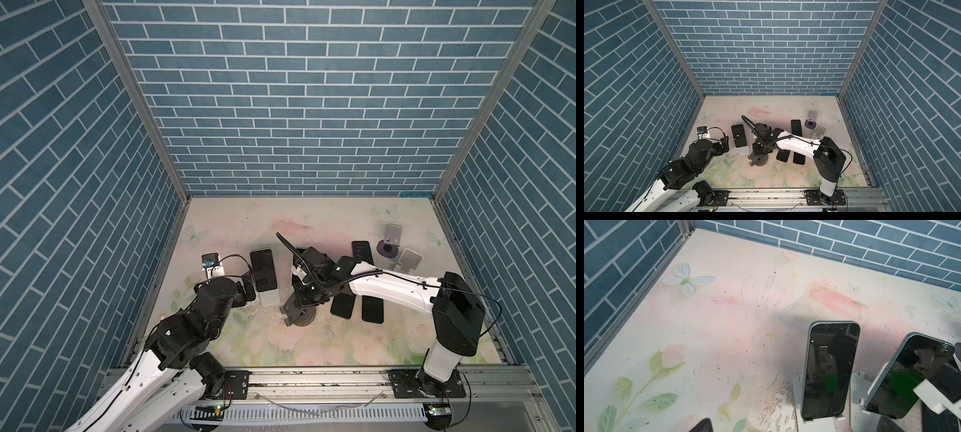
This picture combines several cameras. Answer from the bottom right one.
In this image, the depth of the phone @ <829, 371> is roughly 23 centimetres.
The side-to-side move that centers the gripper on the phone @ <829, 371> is 5 centimetres right.
